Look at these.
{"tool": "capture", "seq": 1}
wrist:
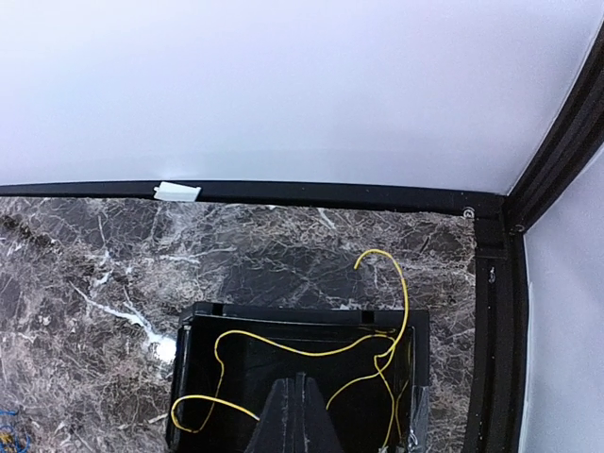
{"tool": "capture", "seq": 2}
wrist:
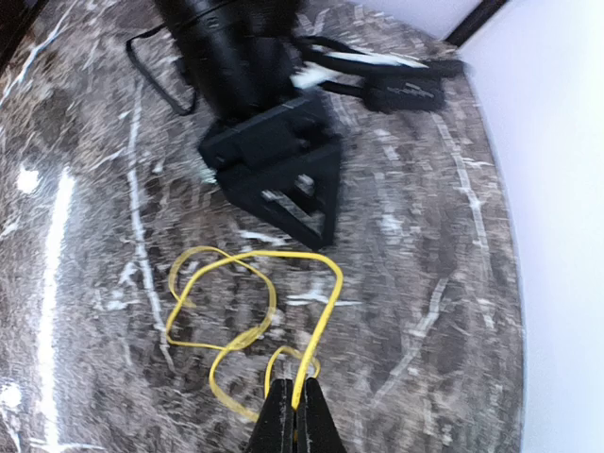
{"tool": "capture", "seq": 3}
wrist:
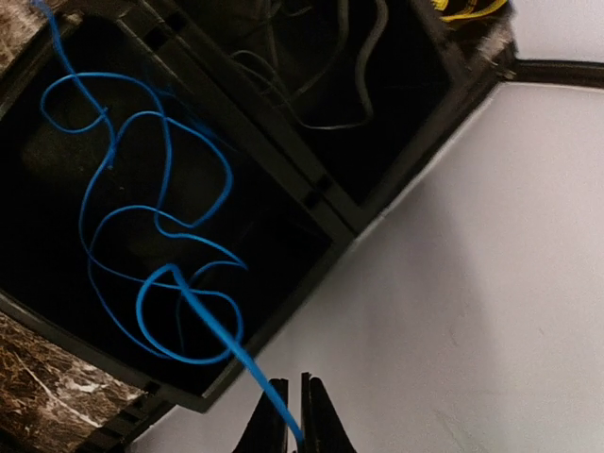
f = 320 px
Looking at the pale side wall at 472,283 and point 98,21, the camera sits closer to point 98,21.
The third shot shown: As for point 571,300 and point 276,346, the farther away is point 276,346.
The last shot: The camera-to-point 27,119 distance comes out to 12.6 cm.
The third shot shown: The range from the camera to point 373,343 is 23.2 cm.
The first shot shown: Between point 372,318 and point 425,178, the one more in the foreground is point 372,318.
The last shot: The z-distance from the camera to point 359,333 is 24.6 cm.
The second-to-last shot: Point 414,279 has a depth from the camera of 32.9 cm.
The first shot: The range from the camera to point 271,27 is 17.6 cm.
